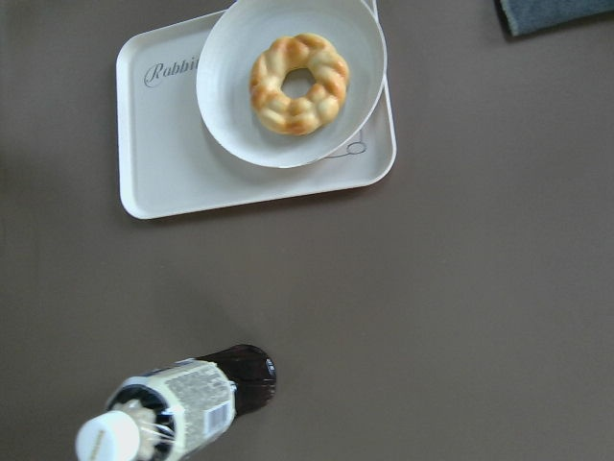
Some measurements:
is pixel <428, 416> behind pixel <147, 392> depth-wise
yes
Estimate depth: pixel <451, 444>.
0.385 m
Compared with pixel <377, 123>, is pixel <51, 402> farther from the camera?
yes
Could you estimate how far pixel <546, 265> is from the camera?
0.381 m
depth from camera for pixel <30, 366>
0.515 m
